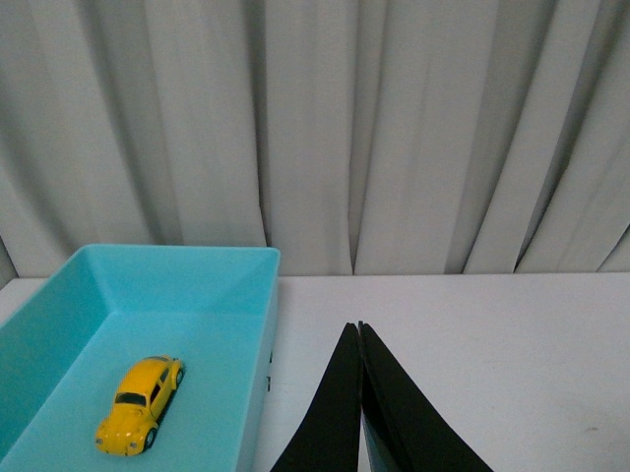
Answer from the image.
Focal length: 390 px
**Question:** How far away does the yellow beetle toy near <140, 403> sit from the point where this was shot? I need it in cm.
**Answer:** That's 35.1 cm.

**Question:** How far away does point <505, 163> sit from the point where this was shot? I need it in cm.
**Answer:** That's 47.3 cm.

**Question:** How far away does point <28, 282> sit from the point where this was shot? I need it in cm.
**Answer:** That's 55.7 cm.

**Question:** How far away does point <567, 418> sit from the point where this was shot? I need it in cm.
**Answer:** That's 38.7 cm.

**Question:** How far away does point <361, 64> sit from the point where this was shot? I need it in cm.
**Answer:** That's 42.0 cm.

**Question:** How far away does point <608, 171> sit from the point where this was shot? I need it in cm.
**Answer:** That's 47.6 cm.

